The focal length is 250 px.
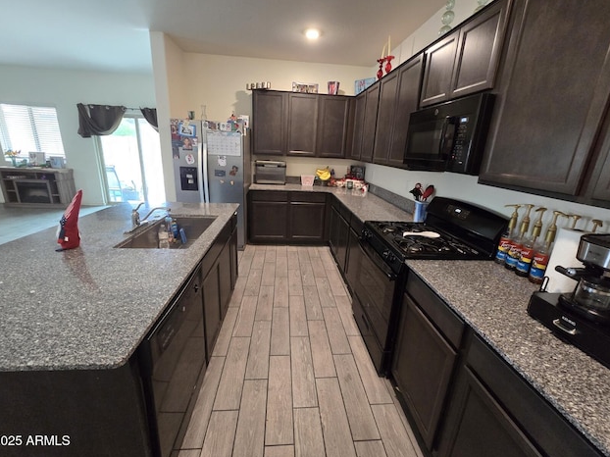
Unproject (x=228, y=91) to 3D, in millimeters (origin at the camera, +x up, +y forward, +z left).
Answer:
(2088, 3799, 1173)

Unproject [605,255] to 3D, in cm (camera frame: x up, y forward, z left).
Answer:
(-8, 74, -89)

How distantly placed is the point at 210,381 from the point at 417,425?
1227 mm

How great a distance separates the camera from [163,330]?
90 cm

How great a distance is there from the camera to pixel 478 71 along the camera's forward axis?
1.36 meters

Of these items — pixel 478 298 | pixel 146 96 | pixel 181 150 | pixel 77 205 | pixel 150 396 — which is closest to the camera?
pixel 150 396

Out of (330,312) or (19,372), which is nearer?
(19,372)

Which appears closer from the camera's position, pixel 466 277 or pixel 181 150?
pixel 466 277

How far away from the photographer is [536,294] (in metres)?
0.95

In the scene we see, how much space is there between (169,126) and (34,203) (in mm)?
4914

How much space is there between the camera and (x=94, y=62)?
4498mm

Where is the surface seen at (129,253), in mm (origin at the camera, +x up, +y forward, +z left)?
(-130, 1314, 918)

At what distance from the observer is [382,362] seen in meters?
1.64

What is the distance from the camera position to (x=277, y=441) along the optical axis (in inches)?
51.3

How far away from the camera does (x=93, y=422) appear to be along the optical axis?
0.77m

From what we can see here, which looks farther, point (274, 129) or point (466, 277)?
point (274, 129)

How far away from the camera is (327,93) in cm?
385

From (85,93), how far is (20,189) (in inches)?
101

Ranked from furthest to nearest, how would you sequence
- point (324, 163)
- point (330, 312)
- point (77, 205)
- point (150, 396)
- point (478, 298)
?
point (324, 163) > point (330, 312) > point (77, 205) > point (478, 298) > point (150, 396)

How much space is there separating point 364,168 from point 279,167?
1.38 metres

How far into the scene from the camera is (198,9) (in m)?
2.47

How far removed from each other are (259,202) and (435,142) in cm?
253

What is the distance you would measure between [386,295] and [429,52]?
1.77m
